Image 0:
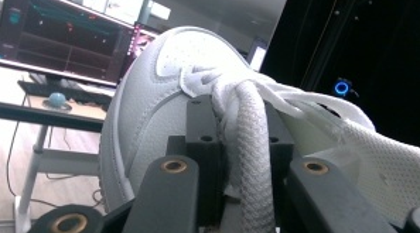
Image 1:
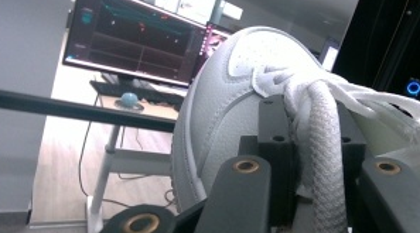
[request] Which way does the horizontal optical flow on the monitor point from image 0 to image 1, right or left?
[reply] Right
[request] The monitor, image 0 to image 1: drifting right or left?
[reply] Right
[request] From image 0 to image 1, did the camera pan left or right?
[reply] Left
